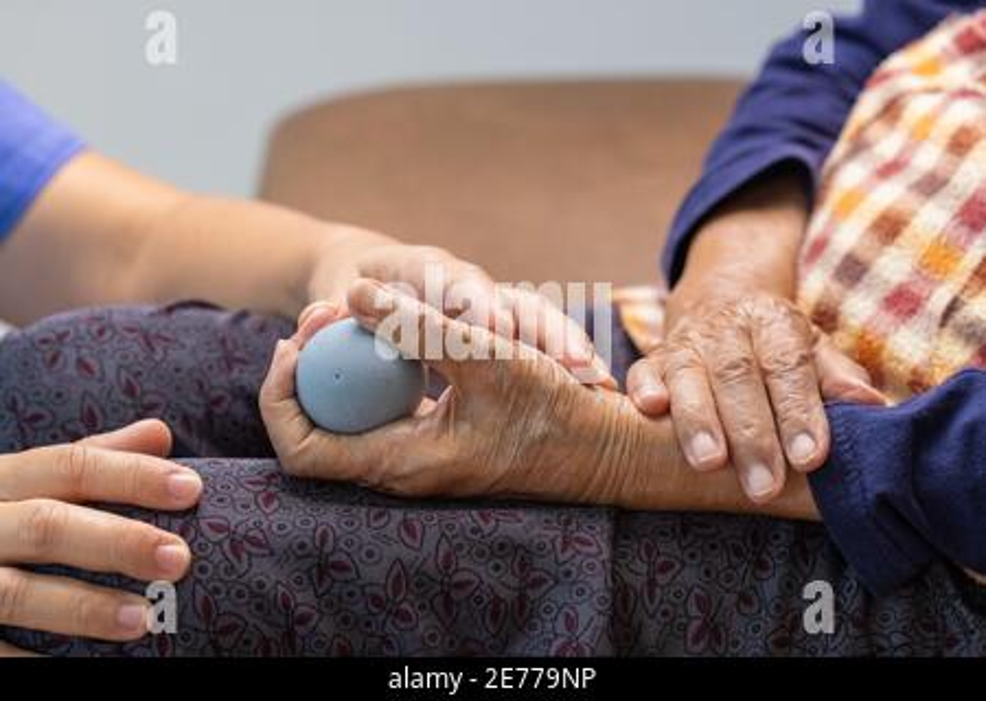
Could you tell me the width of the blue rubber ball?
6.4 centimeters
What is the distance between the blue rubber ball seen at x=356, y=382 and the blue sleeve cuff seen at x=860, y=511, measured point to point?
25.9 centimeters
